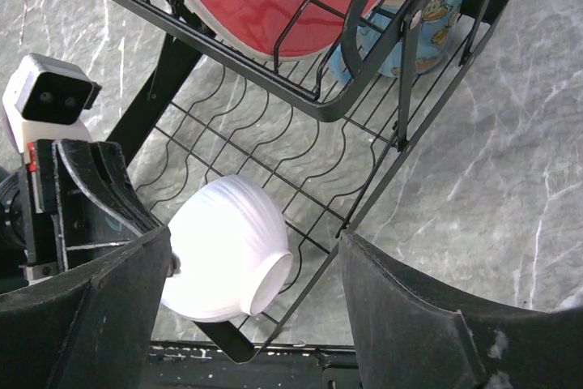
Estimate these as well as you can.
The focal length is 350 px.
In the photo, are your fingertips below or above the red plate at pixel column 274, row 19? The fingertips appear below the red plate at pixel column 274, row 19 in the photo.
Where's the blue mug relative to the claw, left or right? The blue mug? right.
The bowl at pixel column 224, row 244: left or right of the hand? Left, no doubt.
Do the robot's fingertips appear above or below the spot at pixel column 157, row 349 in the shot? The robot's fingertips appear above the spot at pixel column 157, row 349 in the shot.
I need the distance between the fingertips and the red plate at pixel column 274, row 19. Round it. Approximately 0.09 m.
